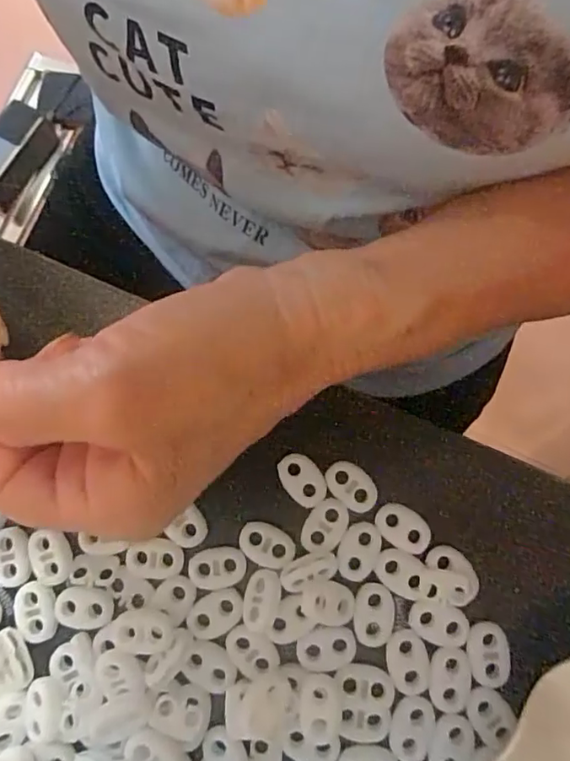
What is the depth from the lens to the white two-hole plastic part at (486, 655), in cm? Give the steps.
Opposite edges: (481, 621), (498, 688)
Physical size parallel to the image plane ≈ 2.5 cm
Size in the image = √((498 - 481)² + (688 - 621)²) = 69 px
Focal length ≈ 540 px
Distance from the camera = focal length · physical size / size in the image = 540 · 2.5 / 69 = 19.6 cm
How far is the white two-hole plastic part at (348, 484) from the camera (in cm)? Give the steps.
Opposite edges: (329, 467), (374, 505)
Physical size parallel to the image plane ≈ 2.3 cm
Size in the image = √((374 - 329)² + (505 - 467)²) = 59 px
Distance from the camera = focal length · physical size / size in the image = 540 · 2.3 / 59 = 21.1 cm
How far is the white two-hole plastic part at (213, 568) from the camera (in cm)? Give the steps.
Opposite edges: (187, 568), (246, 568)
Physical size parallel to the image plane ≈ 2.3 cm
Size in the image = 246 - 187 = 59 px
Distance from the camera = focal length · physical size / size in the image = 540 · 2.3 / 59 = 21.1 cm
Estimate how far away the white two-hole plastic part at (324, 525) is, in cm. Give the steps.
Opposite edges: (339, 500), (310, 552)
Physical size parallel to the image plane ≈ 2.3 cm
Size in the image = √((339 - 310)² + (552 - 500)²) = 60 px
Distance from the camera = focal length · physical size / size in the image = 540 · 2.3 / 60 = 20.7 cm
